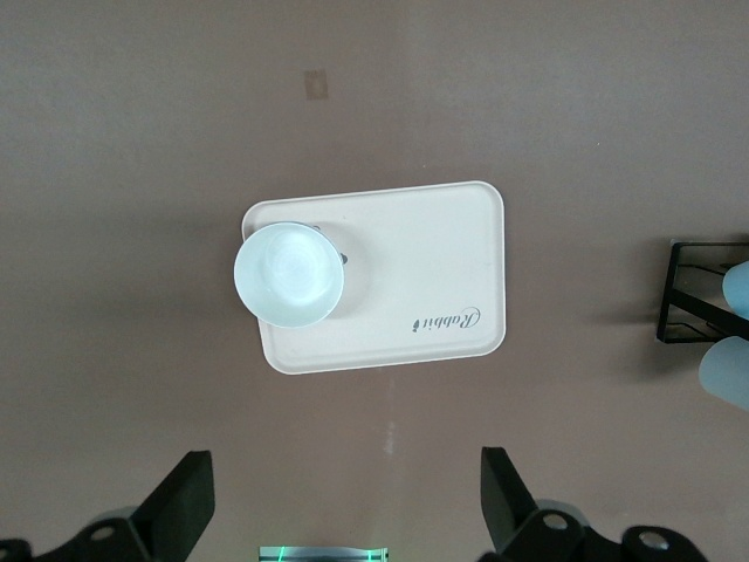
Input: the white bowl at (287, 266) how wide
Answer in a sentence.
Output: To fit around the white bowl at (287, 266), the fingers should spread 11.9cm.
